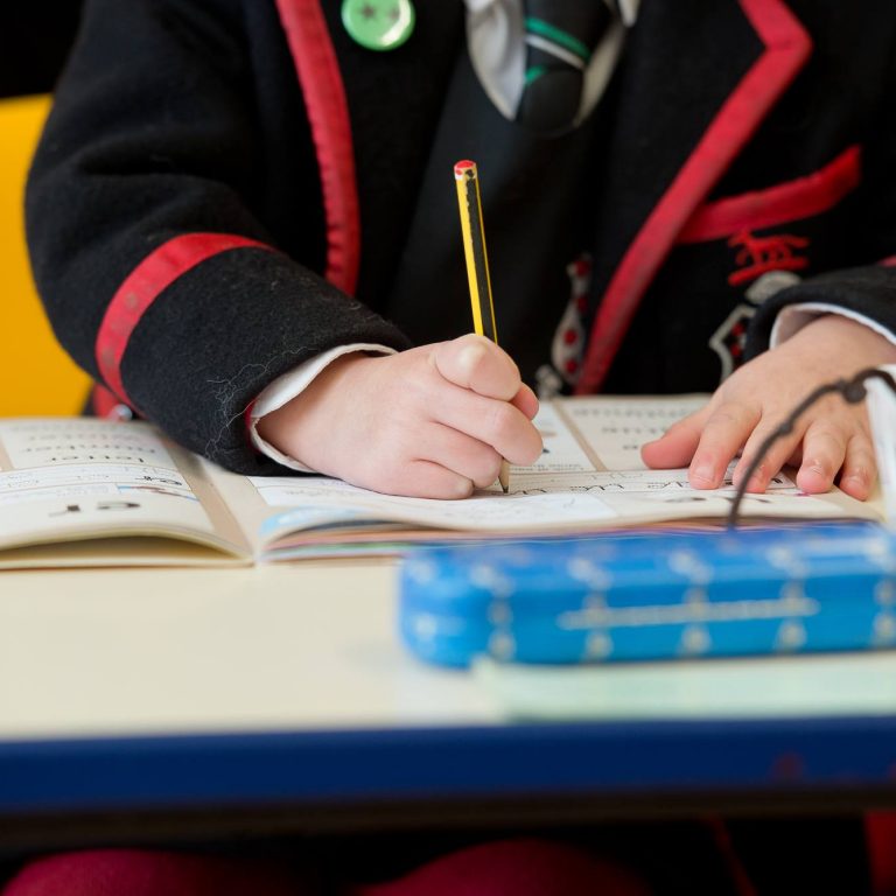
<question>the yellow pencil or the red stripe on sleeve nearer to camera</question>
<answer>the yellow pencil</answer>
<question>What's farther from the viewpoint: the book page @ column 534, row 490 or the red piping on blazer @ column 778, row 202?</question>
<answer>the red piping on blazer</answer>
